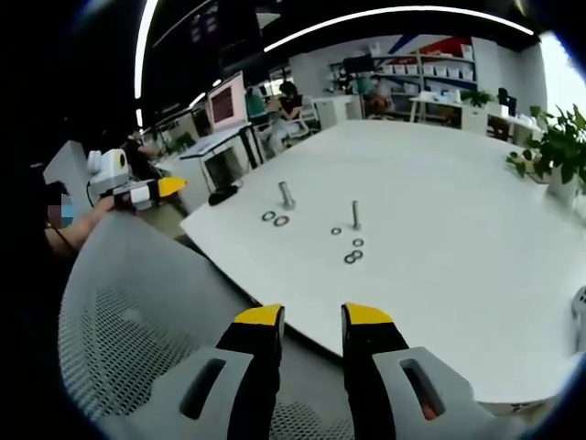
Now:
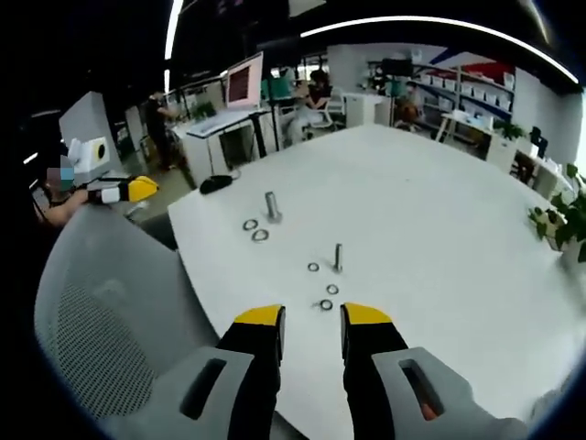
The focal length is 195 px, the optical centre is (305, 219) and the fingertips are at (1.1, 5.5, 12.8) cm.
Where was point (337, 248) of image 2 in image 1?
[353, 206]
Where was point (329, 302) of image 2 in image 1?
[358, 252]
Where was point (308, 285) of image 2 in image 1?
[333, 246]
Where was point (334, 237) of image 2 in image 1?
[349, 201]
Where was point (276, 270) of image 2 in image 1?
[304, 242]
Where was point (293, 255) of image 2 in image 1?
[315, 228]
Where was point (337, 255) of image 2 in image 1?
[354, 213]
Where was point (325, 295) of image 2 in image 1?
[352, 248]
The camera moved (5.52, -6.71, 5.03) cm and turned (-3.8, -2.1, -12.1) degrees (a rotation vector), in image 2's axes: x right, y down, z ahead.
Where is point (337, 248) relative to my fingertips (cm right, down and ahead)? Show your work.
Match in image 1: (353, 206)
Lens distortion: small
Without the rotation = (353, 206) rotated by (3.8, 2.1, 12.1) degrees = (364, 204)
Disparity in y = 204 - 248 = -44 px
Pixels from centre = 204 - 219 = -15 px
Depth = (focal length * move down - pixels from centre * move ahead) / disparity = (195 * (-6.71) - (-15) * 5.03) / (-44) = (-1308.45 - (-75.45)) / (-44) = -1233 / (-44) = 28.0 cm
Right of the camera ≈ 4.7 cm
Down from the camera ≈ 4.3 cm
From the fingertips = (right, down, depth) - fingertips = (4.7, 4.3, 28.0) - (1.1, 5.5, 12.8) = (3.6, -1.2, 15.2) cm
Would the fingertips close on that exact spot? no
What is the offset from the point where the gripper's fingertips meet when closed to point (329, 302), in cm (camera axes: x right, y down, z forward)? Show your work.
Match in image 1: (358, 252)
Lens distortion: too large to triangulate
Depth ≈ 26.4 cm
Right of the camera ≈ 3.5 cm
Down from the camera ≈ 12.2 cm
From the fingertips = (right, down, depth) - fingertips = (3.5, 12.2, 26.4) - (1.1, 5.5, 12.8) = (2.4, 6.7, 13.6) cm
Would the fingertips close on that exact spot? no
